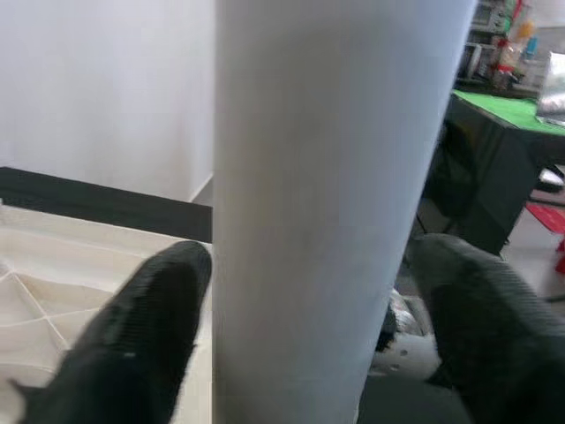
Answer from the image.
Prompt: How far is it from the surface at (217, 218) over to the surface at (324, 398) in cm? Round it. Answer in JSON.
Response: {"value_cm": 4}

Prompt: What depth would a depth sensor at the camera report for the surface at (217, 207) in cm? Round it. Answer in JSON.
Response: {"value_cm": 7}

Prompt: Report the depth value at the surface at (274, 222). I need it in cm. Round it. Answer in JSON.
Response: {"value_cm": 6}

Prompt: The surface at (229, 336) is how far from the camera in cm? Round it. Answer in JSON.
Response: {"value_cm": 8}

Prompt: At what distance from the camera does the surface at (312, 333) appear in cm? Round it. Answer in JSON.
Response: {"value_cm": 7}

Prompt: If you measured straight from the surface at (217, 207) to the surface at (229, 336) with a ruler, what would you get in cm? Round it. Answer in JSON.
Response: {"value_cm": 3}

